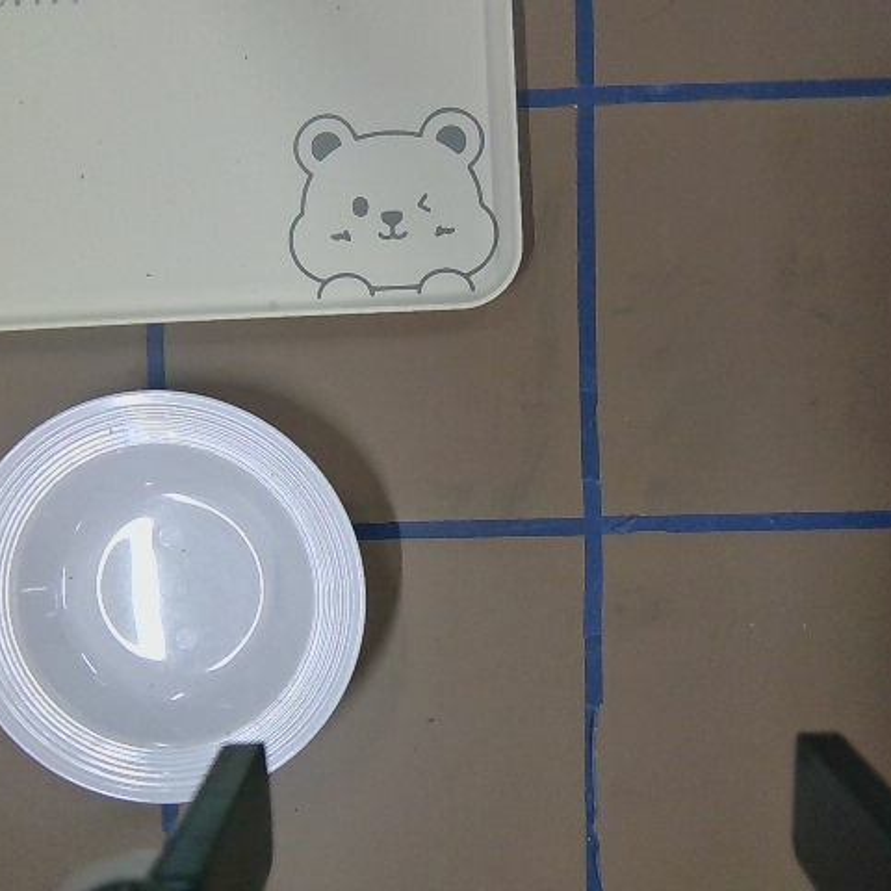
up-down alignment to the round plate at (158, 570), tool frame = Down by 4.2 centimetres.
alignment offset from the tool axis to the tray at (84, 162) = Left by 22.3 centimetres / up by 18.5 centimetres.
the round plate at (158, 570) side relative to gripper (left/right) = Left.
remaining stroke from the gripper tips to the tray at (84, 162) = 33.4 centimetres.
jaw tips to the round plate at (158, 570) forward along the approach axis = 31.9 centimetres.
